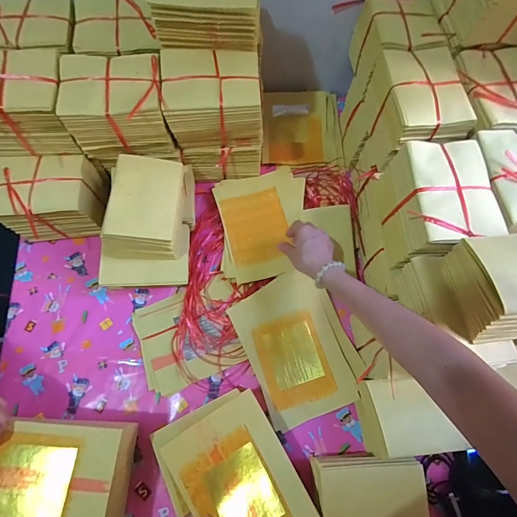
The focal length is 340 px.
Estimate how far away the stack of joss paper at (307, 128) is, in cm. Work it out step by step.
Endpoints: (263, 128), (339, 128)
Actual size ≈ 18.6 cm
Size in the image = 339 - 263 = 76 px
Depth = focal length * actual size / size in the image = 340 * 18.6 / 76 = 83.2 cm
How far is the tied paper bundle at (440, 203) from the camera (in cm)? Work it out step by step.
Endpoints: (378, 212), (488, 177)
Actual size ≈ 18.7 cm
Size in the image = sqrt((488 - 378)^2 + (212 - 177)^2) = 115 px
Depth = focal length * actual size / size in the image = 340 * 18.7 / 115 = 55.3 cm
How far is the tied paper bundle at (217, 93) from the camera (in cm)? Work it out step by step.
Endpoints: (162, 99), (261, 99)
Actual size ≈ 17.8 cm
Size in the image = 261 - 162 = 99 px
Depth = focal length * actual size / size in the image = 340 * 17.8 / 99 = 61.1 cm
